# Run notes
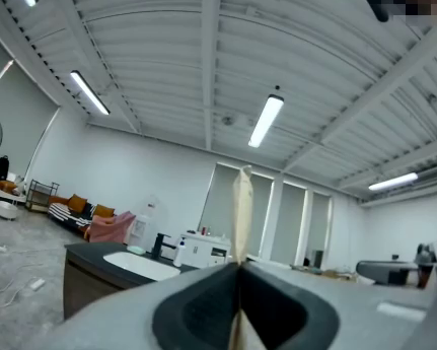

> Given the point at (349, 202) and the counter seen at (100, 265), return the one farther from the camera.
point at (349, 202)
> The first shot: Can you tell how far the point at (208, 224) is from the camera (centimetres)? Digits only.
322
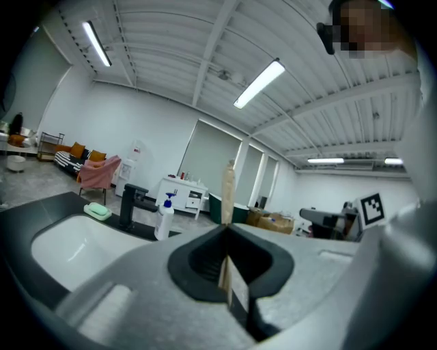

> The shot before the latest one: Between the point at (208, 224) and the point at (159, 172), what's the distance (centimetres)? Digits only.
161
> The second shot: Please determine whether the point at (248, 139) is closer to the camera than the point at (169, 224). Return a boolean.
false
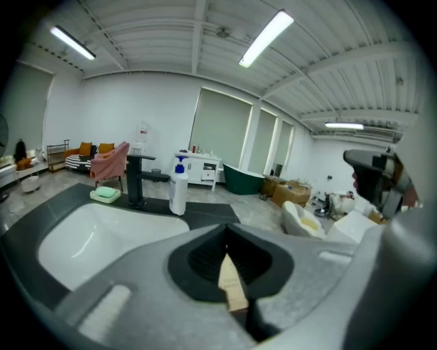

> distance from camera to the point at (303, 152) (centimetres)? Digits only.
349
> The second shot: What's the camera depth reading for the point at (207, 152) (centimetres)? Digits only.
280
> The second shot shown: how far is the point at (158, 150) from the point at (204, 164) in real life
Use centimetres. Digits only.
120
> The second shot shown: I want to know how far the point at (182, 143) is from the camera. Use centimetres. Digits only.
247
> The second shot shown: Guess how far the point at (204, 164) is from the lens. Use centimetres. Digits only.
276
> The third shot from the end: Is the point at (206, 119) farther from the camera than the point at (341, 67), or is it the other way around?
point at (206, 119)
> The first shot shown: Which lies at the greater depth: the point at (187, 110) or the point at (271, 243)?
point at (271, 243)
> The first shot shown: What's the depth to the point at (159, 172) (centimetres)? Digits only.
343
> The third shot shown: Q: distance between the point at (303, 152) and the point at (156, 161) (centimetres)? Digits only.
507
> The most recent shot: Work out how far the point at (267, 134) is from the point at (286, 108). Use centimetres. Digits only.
103
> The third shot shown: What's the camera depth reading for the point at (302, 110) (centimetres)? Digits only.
248
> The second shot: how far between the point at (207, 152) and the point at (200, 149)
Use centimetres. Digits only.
23
